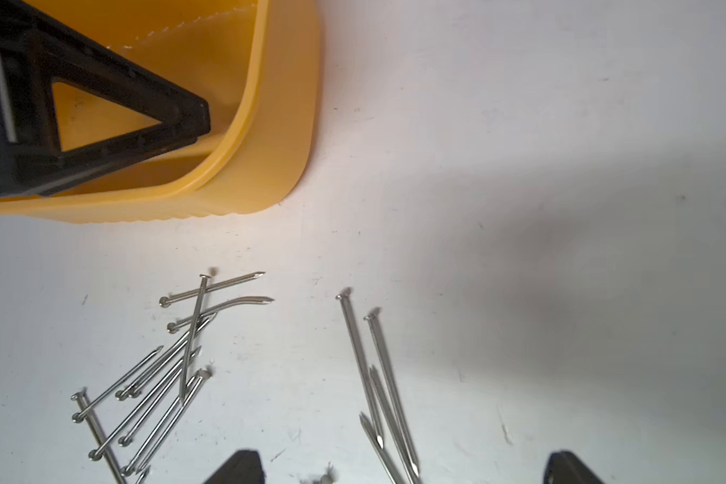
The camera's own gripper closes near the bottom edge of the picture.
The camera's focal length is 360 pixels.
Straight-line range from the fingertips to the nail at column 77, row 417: 26 cm.
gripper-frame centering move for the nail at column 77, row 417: 21 cm left, then 10 cm down.
